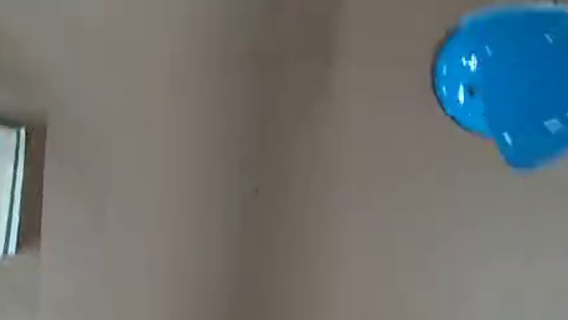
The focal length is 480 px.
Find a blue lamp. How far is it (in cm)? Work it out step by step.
Location: (528, 76)
Opposite edges: (534, 4), (552, 158)
Size in pixels = sqrt((552 - 534)^2 + (158 - 4)^2) = 155 px
Physical size: about 9.1 cm
Depth = focal length * physical size / size in pixels = 480 * 9.1 / 155 = 28.2 cm
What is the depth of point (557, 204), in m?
0.561
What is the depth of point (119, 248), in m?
0.626
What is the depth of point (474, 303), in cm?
57.5
